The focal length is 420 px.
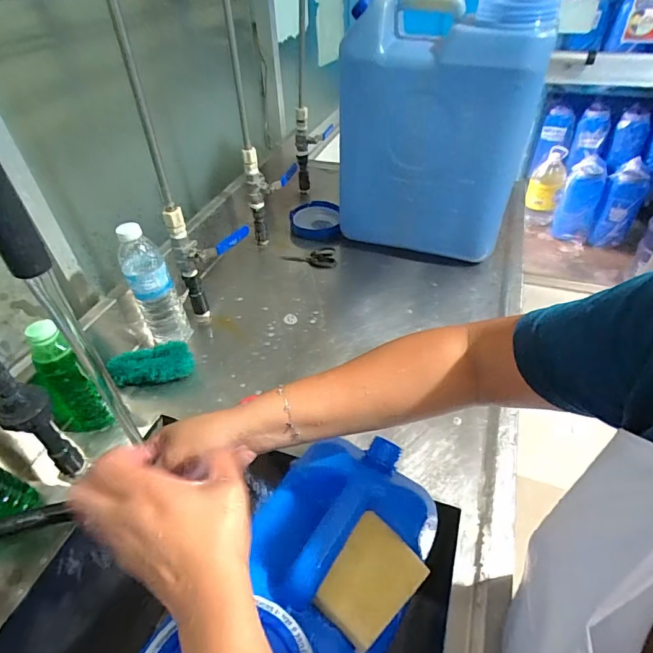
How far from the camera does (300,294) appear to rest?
78.6cm

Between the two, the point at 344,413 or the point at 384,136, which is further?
the point at 384,136

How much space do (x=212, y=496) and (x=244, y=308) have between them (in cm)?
51.5

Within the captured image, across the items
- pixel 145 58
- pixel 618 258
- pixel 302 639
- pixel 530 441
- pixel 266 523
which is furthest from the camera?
pixel 618 258

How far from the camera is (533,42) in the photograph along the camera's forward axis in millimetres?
607

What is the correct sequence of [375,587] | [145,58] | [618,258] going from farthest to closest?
[618,258] > [145,58] > [375,587]

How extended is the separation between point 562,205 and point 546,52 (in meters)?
2.046

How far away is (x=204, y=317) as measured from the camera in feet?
2.449

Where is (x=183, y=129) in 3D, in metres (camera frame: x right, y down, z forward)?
(-0.314, -0.433, 0.941)

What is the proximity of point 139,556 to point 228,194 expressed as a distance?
761 mm

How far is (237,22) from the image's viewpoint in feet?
3.717

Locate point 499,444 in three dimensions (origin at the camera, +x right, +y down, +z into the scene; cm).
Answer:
(22.9, 15.7, 56.0)

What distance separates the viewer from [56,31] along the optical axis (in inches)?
31.21

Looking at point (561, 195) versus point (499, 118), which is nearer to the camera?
point (499, 118)

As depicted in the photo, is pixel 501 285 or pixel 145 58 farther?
pixel 145 58

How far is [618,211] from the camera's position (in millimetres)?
2377

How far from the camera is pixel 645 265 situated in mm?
2026

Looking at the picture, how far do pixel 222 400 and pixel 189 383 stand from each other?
0.066 meters

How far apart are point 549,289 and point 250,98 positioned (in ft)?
5.673

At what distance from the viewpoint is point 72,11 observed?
761mm

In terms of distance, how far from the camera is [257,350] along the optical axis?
0.696 m

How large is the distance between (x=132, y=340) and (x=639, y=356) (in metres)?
0.706

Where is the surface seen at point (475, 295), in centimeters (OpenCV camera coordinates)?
(27.4, -5.7, 78.3)
